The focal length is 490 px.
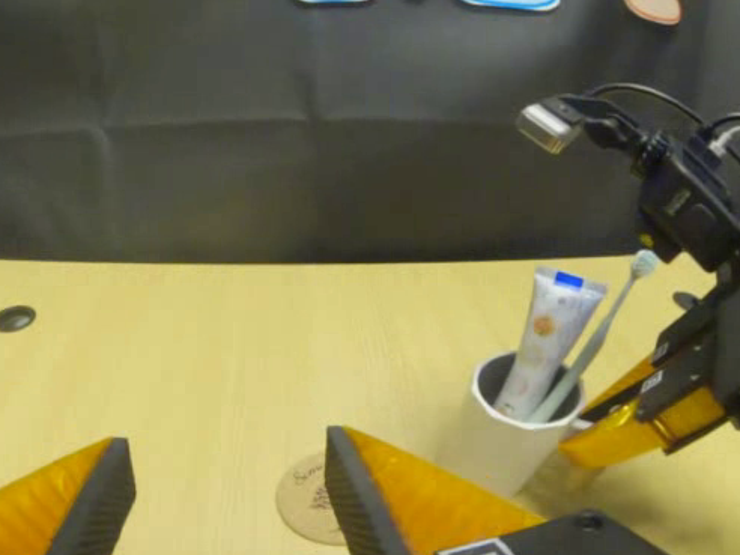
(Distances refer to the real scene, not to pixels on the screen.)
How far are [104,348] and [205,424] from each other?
0.16 metres

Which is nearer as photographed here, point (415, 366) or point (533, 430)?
point (533, 430)

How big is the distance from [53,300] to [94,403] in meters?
0.21

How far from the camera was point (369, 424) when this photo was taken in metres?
0.39

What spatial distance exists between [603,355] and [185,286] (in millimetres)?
510

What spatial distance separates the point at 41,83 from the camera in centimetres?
51.6

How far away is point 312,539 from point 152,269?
44.0cm

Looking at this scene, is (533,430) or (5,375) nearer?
(533,430)

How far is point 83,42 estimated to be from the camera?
1.660 ft

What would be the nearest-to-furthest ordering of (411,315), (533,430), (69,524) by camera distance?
(69,524), (533,430), (411,315)

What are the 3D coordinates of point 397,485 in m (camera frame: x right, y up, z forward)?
(0.011, -0.063, 0.118)

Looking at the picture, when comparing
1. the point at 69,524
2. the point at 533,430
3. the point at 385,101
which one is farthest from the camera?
the point at 385,101

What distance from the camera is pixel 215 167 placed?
2.105 feet

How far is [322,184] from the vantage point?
0.67 metres

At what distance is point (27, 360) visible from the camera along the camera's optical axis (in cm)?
38.7

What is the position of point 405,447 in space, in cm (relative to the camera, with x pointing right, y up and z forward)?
(3.7, -15.7, 37.3)

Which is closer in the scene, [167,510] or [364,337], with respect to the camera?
[167,510]

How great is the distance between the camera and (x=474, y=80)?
0.63 metres

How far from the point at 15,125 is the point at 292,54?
17.43 inches

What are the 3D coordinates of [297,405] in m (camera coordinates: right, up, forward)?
(-0.058, -0.127, 0.402)

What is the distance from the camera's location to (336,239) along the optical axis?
0.72 m

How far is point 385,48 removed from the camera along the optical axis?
593 mm

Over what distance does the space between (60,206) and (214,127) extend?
291 millimetres
